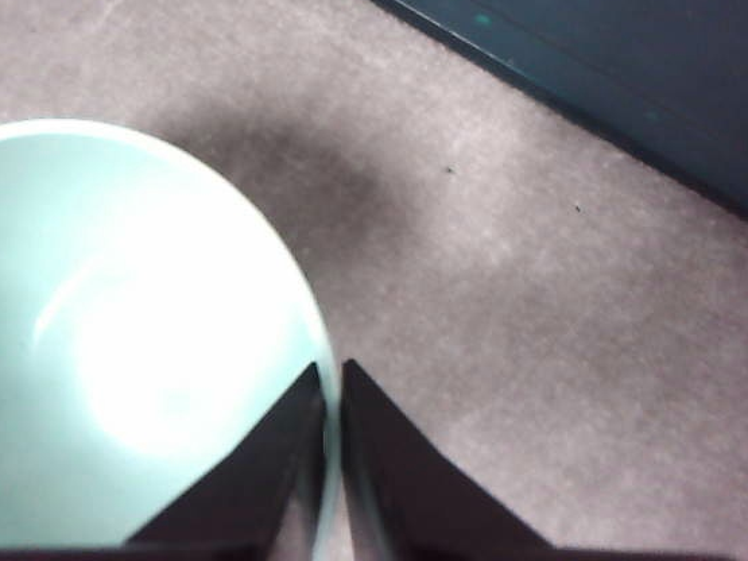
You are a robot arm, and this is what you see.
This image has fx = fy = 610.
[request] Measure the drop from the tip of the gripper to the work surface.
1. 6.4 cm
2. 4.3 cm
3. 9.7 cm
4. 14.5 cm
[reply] 2
